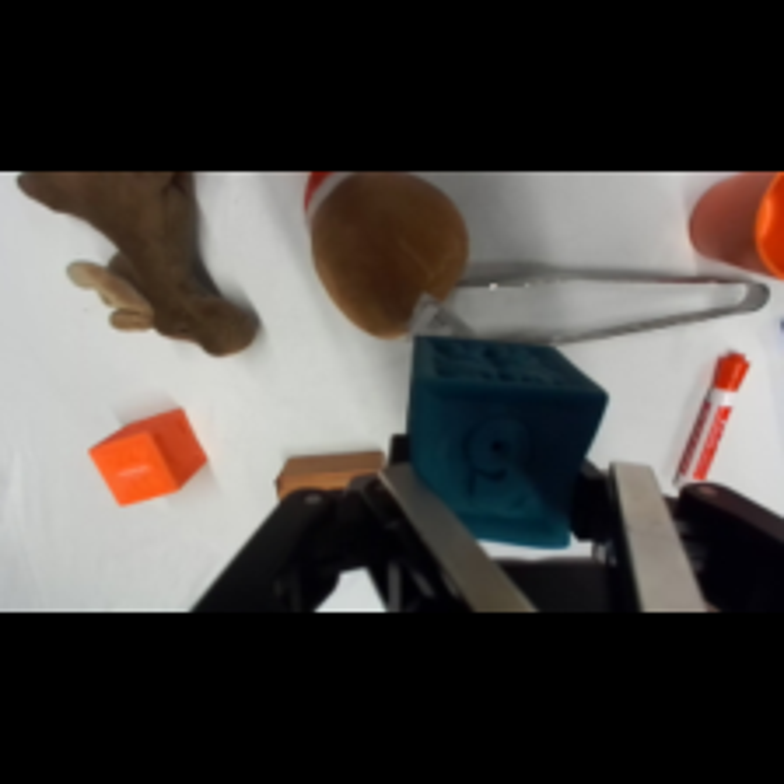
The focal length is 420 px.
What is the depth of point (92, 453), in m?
0.328
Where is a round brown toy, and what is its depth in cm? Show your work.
Pixel: (383, 239)
Edge pixels: (316, 255), (467, 255)
Size in the image = 467 − 316 = 151 px
Real size ≈ 9.4 cm
Depth = focal length × real size ÷ size in the image = 420 × 9.4 ÷ 151 = 26.1 cm
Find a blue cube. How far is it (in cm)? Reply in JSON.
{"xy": [502, 435], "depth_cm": 12.2}
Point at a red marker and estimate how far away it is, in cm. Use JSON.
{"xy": [705, 439], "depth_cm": 34.5}
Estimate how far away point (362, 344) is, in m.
0.344
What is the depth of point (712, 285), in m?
0.315
